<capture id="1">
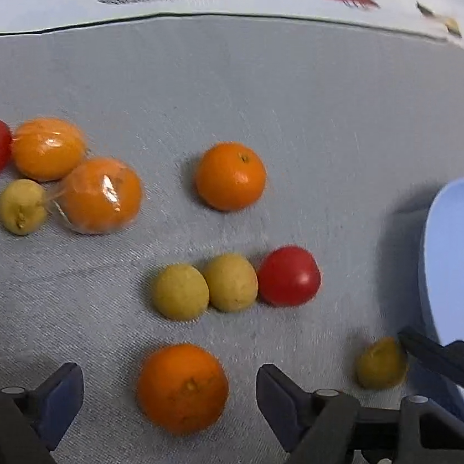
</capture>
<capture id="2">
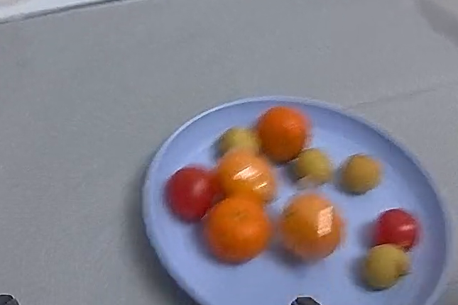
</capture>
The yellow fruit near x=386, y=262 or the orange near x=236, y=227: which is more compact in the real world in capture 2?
yellow fruit
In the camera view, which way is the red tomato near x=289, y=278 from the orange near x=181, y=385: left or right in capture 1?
right
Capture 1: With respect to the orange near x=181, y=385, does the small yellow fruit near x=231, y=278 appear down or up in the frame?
up
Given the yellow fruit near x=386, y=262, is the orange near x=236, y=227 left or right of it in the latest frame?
left
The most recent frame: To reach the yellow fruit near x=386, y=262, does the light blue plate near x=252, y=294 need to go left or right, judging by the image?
right
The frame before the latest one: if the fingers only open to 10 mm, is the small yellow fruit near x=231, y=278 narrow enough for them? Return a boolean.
False
